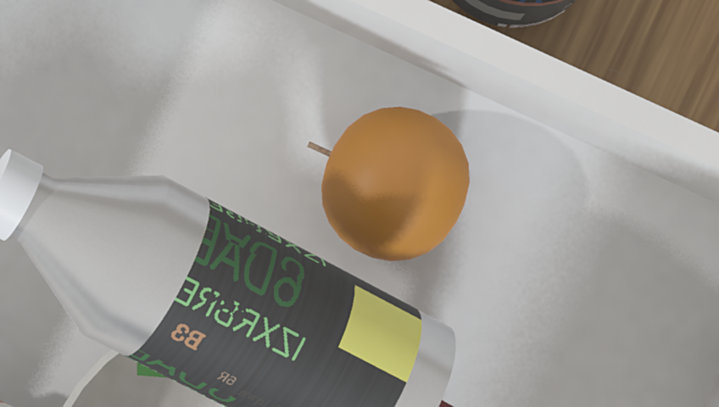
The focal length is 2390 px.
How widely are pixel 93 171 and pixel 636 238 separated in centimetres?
23.3

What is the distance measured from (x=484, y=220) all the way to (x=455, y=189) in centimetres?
5.5

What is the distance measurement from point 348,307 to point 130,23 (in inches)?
8.41

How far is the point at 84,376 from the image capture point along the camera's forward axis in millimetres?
1016

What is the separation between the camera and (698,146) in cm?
84.9

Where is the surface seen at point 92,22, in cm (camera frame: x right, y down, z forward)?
(-11.4, -7.7, 101.7)

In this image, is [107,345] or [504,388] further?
[504,388]

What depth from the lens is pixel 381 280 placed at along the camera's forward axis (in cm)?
101.6

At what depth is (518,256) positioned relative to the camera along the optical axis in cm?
101.6

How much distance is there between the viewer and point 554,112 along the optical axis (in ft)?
3.056

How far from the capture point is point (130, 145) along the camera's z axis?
1016mm

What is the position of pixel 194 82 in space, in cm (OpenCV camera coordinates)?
(-7.0, -5.1, 101.7)

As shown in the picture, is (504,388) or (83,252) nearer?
(83,252)

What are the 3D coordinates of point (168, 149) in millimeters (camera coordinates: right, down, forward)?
(-81, -23, 1016)

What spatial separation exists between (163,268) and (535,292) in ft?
0.757

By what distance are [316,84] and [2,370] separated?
18.1 centimetres

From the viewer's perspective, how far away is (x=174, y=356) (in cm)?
85.0

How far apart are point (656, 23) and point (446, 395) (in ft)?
0.598

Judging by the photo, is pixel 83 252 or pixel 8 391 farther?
pixel 8 391

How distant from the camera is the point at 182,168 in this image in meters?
1.016

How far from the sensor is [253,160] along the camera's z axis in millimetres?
1016
